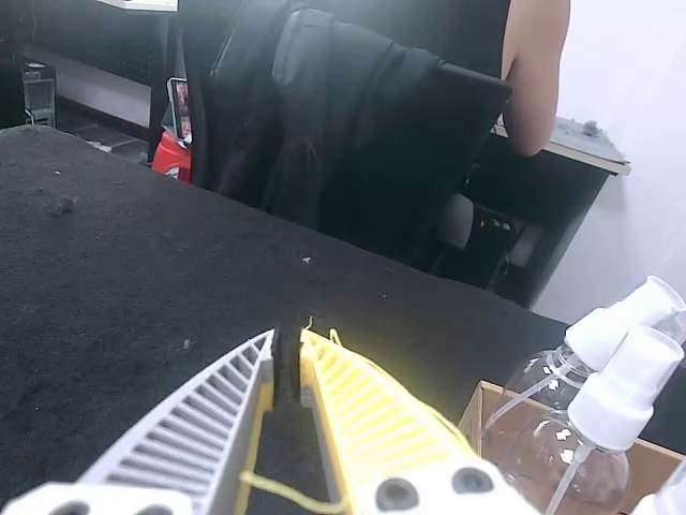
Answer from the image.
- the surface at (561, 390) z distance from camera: 23 cm
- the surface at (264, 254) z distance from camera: 50 cm
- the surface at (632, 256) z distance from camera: 140 cm
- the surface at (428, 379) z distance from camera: 40 cm
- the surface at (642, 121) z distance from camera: 133 cm
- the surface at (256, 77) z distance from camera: 67 cm
